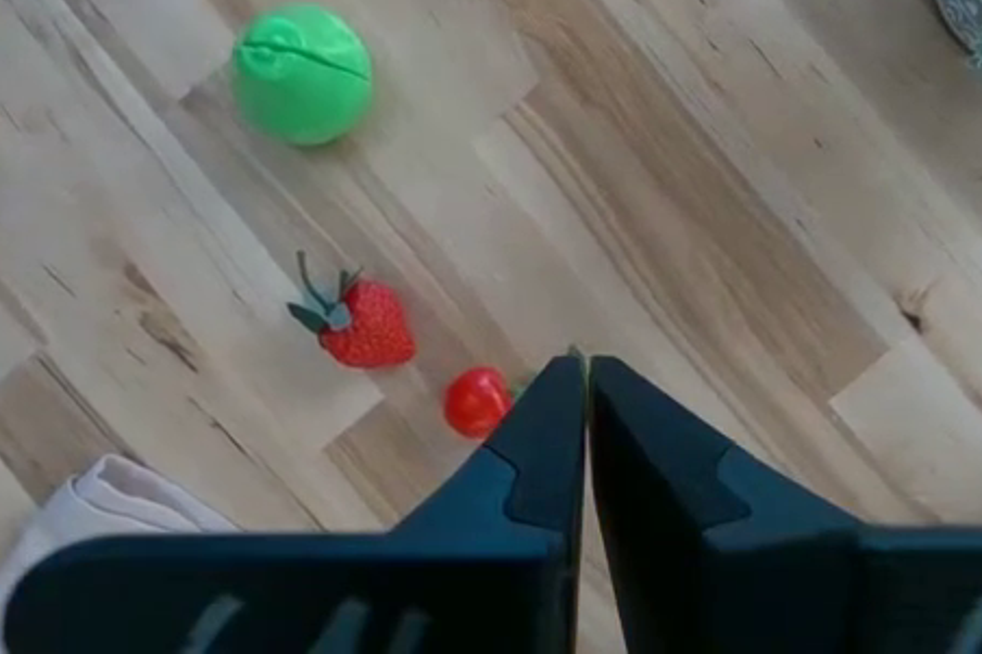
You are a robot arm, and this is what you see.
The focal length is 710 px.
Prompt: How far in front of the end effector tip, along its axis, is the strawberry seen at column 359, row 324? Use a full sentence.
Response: The approach-axis offset between the TCP and the strawberry seen at column 359, row 324 is 13.5 cm.

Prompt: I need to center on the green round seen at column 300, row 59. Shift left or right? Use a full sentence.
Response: Relative to my fingers, the green round seen at column 300, row 59 is on my left.

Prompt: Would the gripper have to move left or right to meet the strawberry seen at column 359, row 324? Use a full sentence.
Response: In the photo, the strawberry seen at column 359, row 324 is found to the left of the gripper.

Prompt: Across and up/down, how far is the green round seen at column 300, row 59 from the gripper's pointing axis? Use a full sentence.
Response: Aligning the claw with the green round seen at column 300, row 59 in the gripper's frame takes 8.3 cm to the left and 3.8 cm up.

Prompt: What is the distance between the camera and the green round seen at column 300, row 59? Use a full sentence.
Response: Seen from the camera, the green round seen at column 300, row 59 lies at a depth of 22.7 cm.

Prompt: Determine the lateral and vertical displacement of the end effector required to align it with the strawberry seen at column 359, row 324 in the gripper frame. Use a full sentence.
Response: The sideways and vertical offset from the gripper's axis to the strawberry seen at column 359, row 324 is 7.0 cm to the left and 5.4 cm down.

